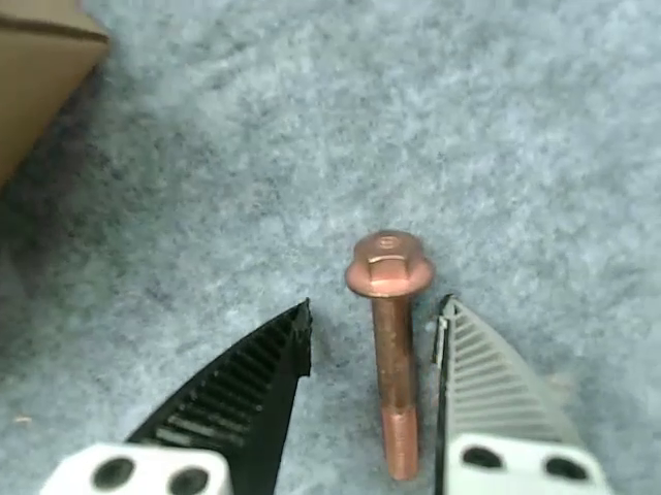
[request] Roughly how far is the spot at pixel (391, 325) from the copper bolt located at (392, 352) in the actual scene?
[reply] 0.8 centimetres
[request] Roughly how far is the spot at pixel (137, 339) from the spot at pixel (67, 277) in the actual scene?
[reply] 2.4 centimetres
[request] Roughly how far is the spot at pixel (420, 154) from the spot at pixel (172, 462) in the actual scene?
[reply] 7.8 centimetres
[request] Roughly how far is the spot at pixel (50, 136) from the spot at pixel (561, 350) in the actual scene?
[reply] 13.6 centimetres
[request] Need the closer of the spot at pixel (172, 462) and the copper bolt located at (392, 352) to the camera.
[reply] The spot at pixel (172, 462)
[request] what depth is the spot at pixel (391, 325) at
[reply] 11.0 centimetres
